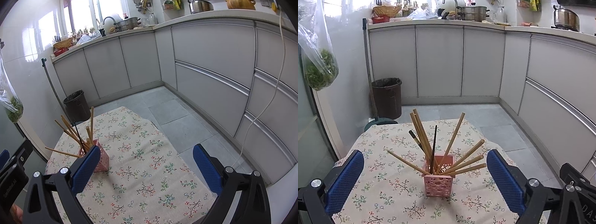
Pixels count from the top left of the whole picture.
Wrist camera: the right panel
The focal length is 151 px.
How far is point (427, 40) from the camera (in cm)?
117.2
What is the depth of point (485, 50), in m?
1.21
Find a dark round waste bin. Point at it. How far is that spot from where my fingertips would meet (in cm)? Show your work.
Where the fingertips would meet: at (426, 149), depth ~ 13.1 cm
Dark round waste bin: at (387, 95), depth ~ 112.1 cm
Ahead = object depth - fingertip depth = 112.1 - 13.1 = 99.0 cm
Right of the fingertips ~ -29.8 cm
Down from the fingertips ~ -13.9 cm
Straight-line distance = sqrt(ahead**2 + right**2 + down**2) = sqrt(99.0**2 + (-29.8)**2 + (-13.9)**2) = 104.3 cm
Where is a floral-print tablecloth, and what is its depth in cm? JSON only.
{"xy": [401, 218], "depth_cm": 30.6}
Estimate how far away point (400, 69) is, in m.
1.29
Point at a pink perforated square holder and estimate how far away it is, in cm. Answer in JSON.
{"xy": [438, 182], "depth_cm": 33.7}
